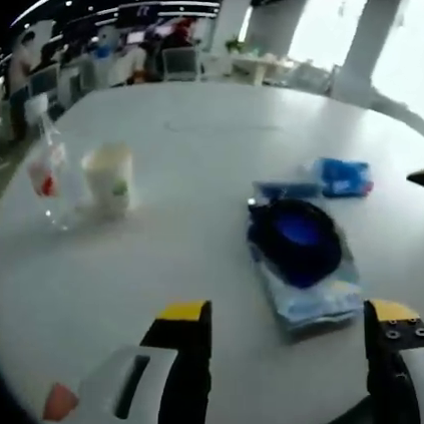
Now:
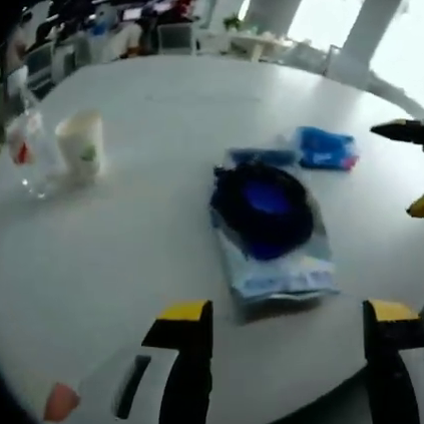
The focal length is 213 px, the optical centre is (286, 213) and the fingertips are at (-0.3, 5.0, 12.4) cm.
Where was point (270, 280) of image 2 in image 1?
[311, 305]
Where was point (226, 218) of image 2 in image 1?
[264, 251]
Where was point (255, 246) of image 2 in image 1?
[292, 275]
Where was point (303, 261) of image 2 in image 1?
[334, 285]
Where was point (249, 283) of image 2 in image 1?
[292, 309]
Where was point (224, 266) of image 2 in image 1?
[267, 295]
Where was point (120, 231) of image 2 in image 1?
[160, 265]
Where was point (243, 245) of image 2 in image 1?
[282, 275]
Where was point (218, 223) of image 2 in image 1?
[258, 257]
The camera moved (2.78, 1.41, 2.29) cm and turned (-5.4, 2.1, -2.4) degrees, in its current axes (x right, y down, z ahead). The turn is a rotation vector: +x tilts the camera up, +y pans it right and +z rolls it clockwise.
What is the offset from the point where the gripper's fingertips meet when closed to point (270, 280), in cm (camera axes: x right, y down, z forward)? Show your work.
Same point in image 1: (311, 305)
Lens distortion: too large to triangulate
Depth ≈ 17.9 cm
Right of the camera ≈ -1.4 cm
Down from the camera ≈ 5.8 cm
From the fingertips = (right, down, depth) - fingertips = (-1.4, 5.8, 17.9) - (-0.3, 5.0, 12.4) = (-1.1, 0.8, 5.5) cm
Would closing now pinch that exact spot? no
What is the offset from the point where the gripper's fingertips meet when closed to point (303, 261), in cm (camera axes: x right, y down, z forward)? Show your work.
Same point in image 1: (334, 285)
Lens distortion: too large to triangulate
Depth ≈ 21.5 cm
Right of the camera = (x - centre x) * depth / focal length = (303 - 286) * 21.5 / 213 = 1.7 cm
Down from the camera = (y - centre y) * depth / focal length = (261 - 213) * 21.5 / 213 = 4.8 cm
From the fingertips = (right, down, depth) - fingertips = (1.7, 4.8, 21.5) - (-0.3, 5.0, 12.4) = (2.0, -0.2, 9.1) cm
Would closing now pinch that exact spot? no
